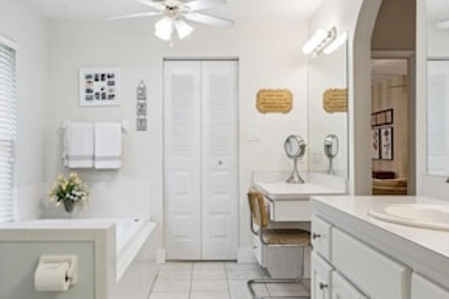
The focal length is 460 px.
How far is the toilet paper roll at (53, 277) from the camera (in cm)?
192.0
